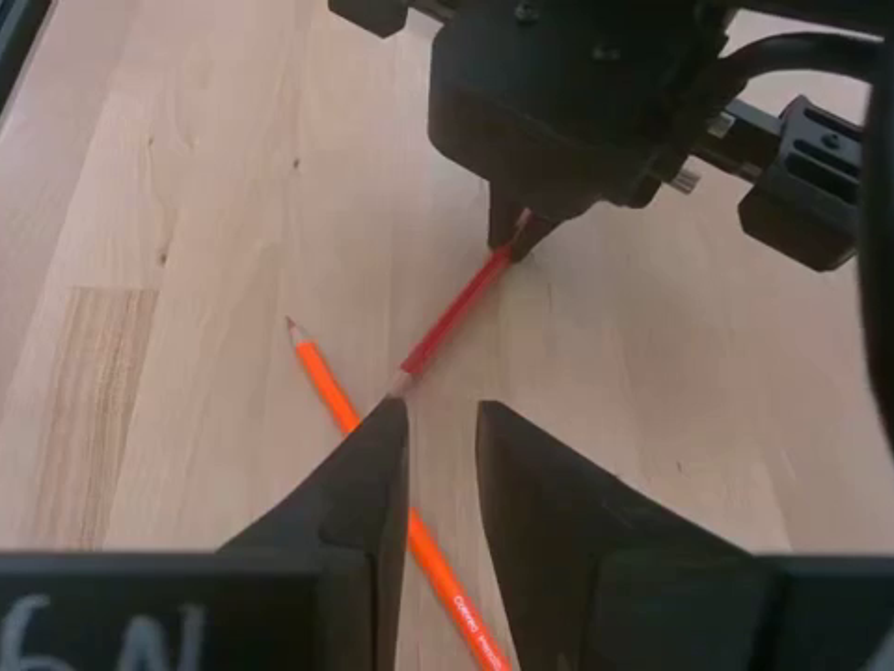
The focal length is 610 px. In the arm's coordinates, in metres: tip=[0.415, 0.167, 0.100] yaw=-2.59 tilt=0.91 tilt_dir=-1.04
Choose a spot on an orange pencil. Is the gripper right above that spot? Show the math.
Orange pencil: at (427, 556)
Going straight down, the gripper lands at: (414, 556)
Error right in the image ≈ 0.004 m
Error up in the image ≈ 0.000 m
Image right, in the arm's axes = (cos(yaw), sin(yaw)) = (cos(-2.59), sin(-2.59)) = (-0.852, -0.524)
Image up, in the arm's axes = (-sin(yaw), cos(yaw)) = (0.524, -0.852)
Move = error right × image right + error up × image up = 0.004 × (-0.852, -0.524) + 0.000 × (0.524, -0.852) = (-0.003, -0.002) m
Goal = tip + move = (0.415, 0.167) + (-0.003, -0.002) = (0.412, 0.165) m
Distance to move = √((-0.003)² + (-0.002)²) = 0.004 m
Lined up (within 0.02 m)? 0.004 < 0.02, so yes
